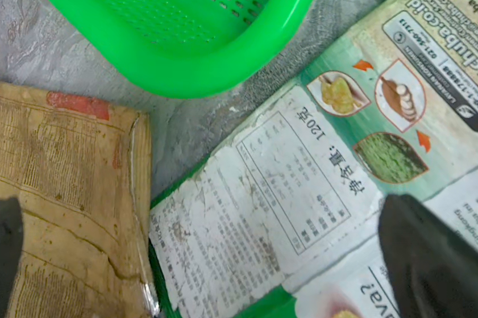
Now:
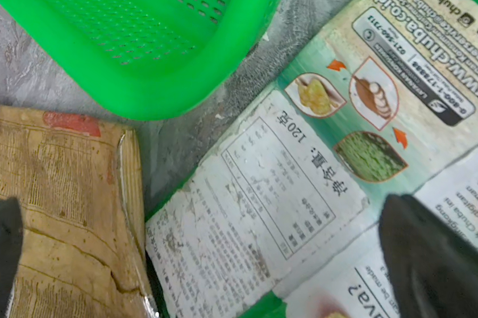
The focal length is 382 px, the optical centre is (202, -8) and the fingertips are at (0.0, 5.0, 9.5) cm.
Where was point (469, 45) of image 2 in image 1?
out of view
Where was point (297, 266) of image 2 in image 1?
[308, 261]
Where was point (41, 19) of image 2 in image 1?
out of view
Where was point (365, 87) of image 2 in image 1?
[391, 88]
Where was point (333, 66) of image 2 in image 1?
[360, 66]
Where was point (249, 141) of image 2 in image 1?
[266, 135]
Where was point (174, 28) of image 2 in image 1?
[194, 17]
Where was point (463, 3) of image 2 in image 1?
out of view
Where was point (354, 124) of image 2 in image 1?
[377, 125]
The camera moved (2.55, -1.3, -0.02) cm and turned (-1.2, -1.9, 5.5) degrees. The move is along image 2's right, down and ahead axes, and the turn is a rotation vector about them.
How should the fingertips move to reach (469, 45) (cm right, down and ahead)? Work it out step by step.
Match in image 1: out of view, so can't triangulate
Depth ≈ 17.4 cm
Right of the camera = (x - centre x) · depth / focal length = (469 - 202) · 17.4 / 382 = 12.2 cm
Down from the camera = (y - centre y) · depth / focal length = (45 - (-8)) · 17.4 / 382 = 2.4 cm
From the fingertips = (right, down, depth) - fingertips = (12.2, 2.4, 17.4) - (0.0, 5.0, 9.5) = (12.2, -2.6, 7.9) cm
Between the fingers? no
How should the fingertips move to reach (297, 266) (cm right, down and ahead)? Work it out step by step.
Match in image 1: (308, 261)
Lens distortion: small
Corrected for the turn = (308, 261) rotated by (1.2, 1.9, -5.5) degrees = (345, 240)
Disparity in x = 345 - 297 = 48 px
Pixels from centre = 345 - 202 = 143 px
Depth = (focal length · move right - pixels from centre · move ahead) / disparity = (382 · 2.55 - 143 · (-0.02)) / 48 = (974.1 - (-2.86)) / 48 = 976.96 / 48 = 20.4 cm
Right of the camera ≈ 5.1 cm
Down from the camera ≈ 13.7 cm
From the fingertips = (right, down, depth) - fingertips = (5.1, 13.7, 20.4) - (0.0, 5.0, 9.5) = (5.1, 8.7, 10.9) cm
Between the fingers? no
